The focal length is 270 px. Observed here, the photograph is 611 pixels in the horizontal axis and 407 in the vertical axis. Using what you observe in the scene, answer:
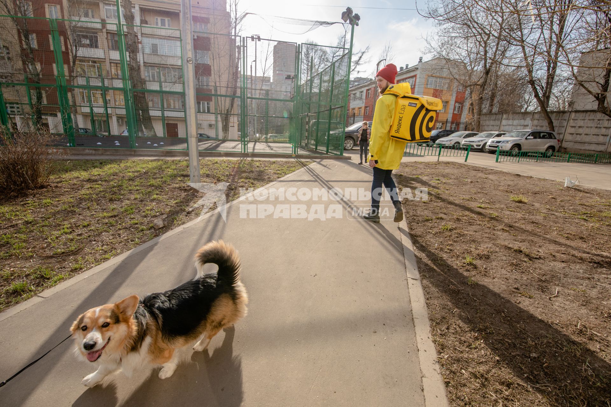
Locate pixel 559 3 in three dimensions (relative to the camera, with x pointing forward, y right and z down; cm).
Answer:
(324, 311, -244)

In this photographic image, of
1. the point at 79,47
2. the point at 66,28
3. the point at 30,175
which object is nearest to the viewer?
the point at 30,175

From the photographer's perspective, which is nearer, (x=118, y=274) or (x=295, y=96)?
(x=118, y=274)

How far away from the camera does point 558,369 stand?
6.70 ft

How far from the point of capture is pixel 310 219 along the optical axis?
17.0 ft

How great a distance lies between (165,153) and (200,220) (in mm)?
8394

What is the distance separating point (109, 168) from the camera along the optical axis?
319 inches

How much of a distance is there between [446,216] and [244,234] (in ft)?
13.5

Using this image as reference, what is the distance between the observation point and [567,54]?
3525 mm

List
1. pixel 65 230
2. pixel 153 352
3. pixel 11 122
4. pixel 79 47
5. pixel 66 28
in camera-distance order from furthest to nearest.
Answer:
pixel 79 47
pixel 66 28
pixel 11 122
pixel 65 230
pixel 153 352

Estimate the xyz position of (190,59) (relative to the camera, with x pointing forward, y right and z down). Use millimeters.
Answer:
(5805, -2526, -3160)

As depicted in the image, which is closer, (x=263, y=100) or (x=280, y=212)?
(x=280, y=212)

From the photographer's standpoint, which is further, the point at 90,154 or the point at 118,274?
the point at 90,154

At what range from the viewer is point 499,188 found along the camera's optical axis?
8227 millimetres

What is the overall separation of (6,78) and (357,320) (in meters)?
21.2

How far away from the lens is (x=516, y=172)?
11.3m

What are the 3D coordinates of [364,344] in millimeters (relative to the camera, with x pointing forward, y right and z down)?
(2340, 521, 1243)

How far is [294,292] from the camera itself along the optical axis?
3020mm

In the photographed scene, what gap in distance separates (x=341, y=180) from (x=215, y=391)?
6.99 metres

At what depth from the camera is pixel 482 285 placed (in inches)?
125

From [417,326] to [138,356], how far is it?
234 centimetres

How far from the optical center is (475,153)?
21.9m

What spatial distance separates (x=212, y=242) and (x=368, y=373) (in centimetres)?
162
